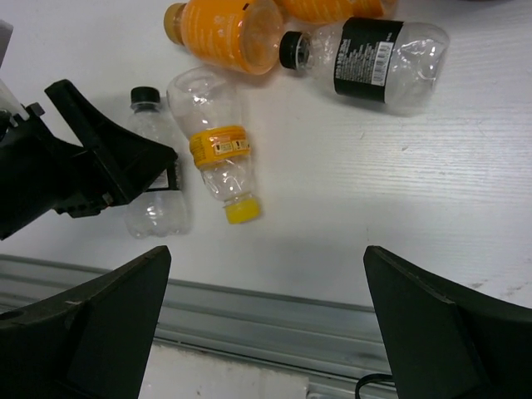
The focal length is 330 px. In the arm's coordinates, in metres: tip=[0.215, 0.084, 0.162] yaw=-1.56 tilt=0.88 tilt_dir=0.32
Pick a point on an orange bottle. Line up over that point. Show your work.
Orange bottle: at (235, 35)
Going straight down, the gripper lands at: (330, 222)
Error right in the image ≈ -0.064 m
Error up in the image ≈ 0.157 m
Image right, in the arm's axes = (cos(yaw), sin(yaw)) = (cos(-1.56), sin(-1.56)) = (0.011, -1.000)
Image up, in the arm's axes = (-sin(yaw), cos(yaw)) = (1.000, 0.011)
Move = error right · image right + error up · image up = -0.064 · (0.011, -1.000) + 0.157 · (1.000, 0.011) = (0.156, 0.066) m
Target = tip + move = (0.215, 0.084) + (0.156, 0.066) = (0.371, 0.150) m
Length of the move = √(0.156² + 0.066²) = 0.169 m
Lined up before moving (within 0.02 m)? 0.169 ≥ 0.02, so no
